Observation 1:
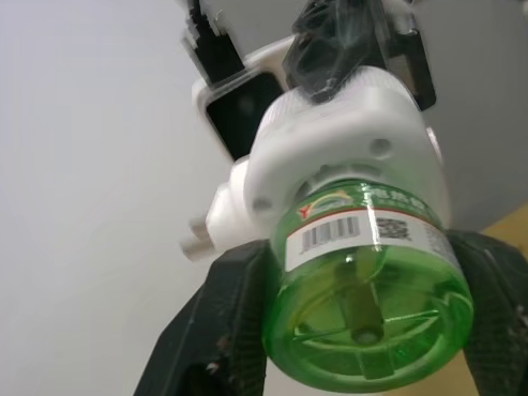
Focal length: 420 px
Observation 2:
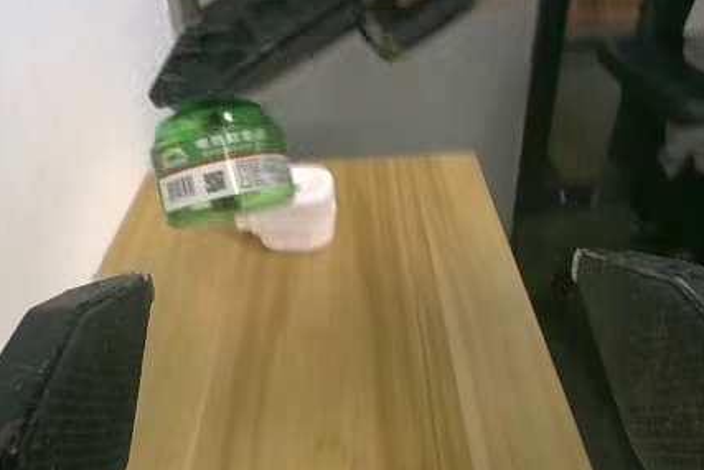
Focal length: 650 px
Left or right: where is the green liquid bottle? left
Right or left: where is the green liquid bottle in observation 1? right
